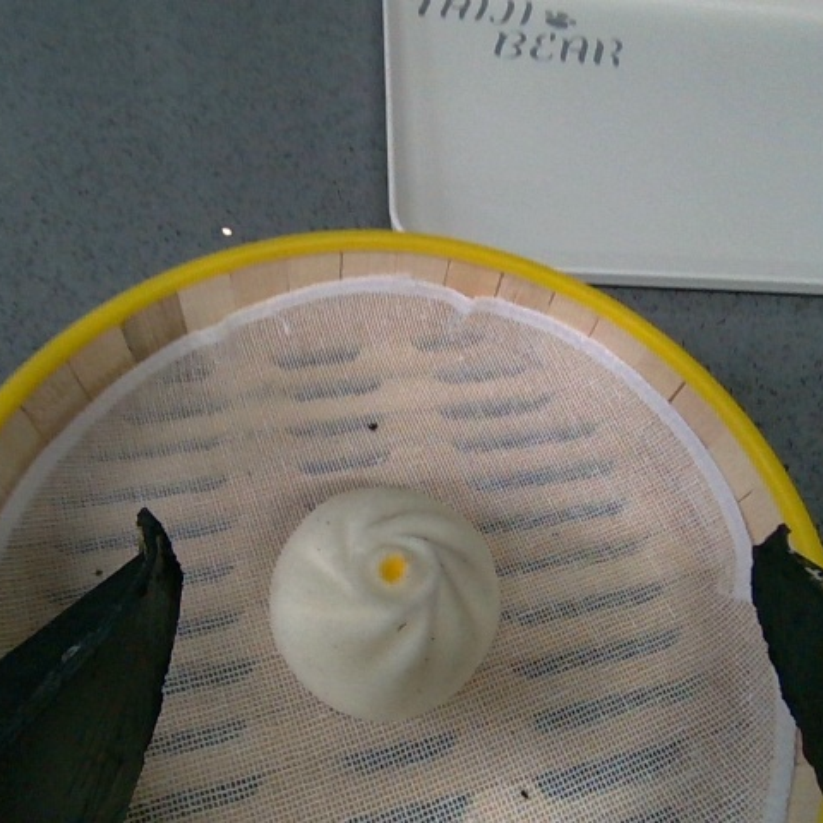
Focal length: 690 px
Judging by the image, how wide do you think the cream-white pleated bun seen at column 383, row 583 is in centimetres? Answer in JSON.
Answer: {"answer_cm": 5.5}
So how far is the yellow-rimmed wooden steamer basket seen at column 275, row 376 from the cream-white pleated bun seen at column 383, row 583 in centimetres? Answer in JSON.
Answer: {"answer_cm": 9.1}
How far away from the viewer does the tray seen at column 607, row 132 sit in centimetres? Answer in JSON.
Answer: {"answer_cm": 35.7}
